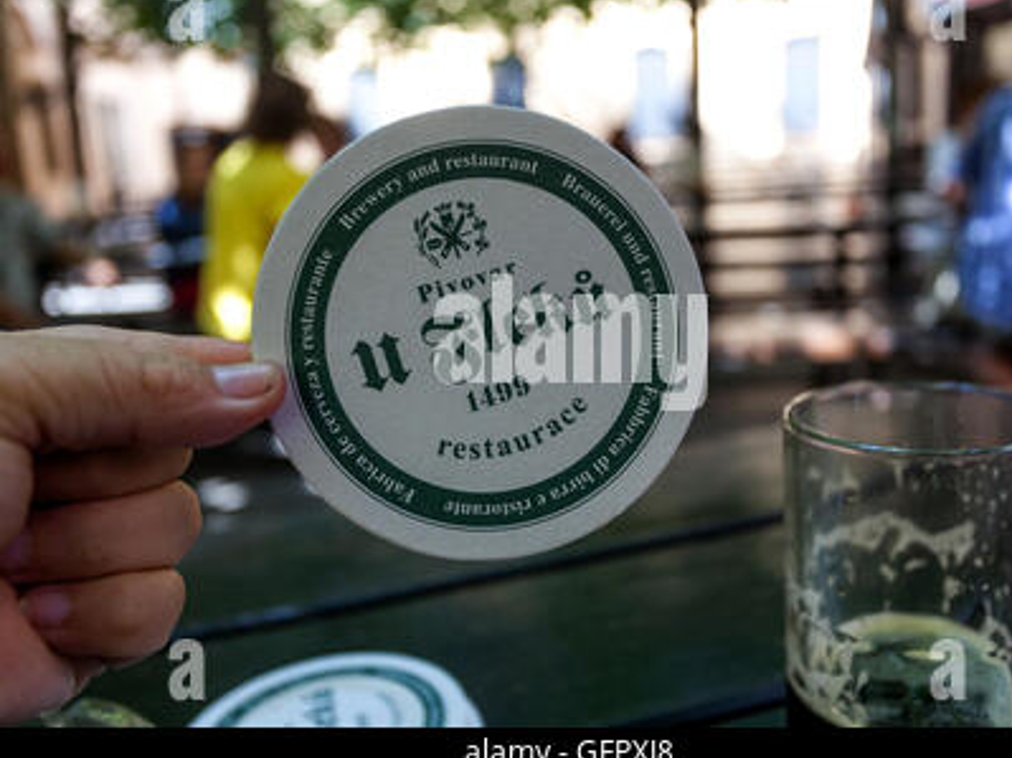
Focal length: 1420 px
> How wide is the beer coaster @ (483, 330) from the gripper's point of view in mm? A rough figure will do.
113
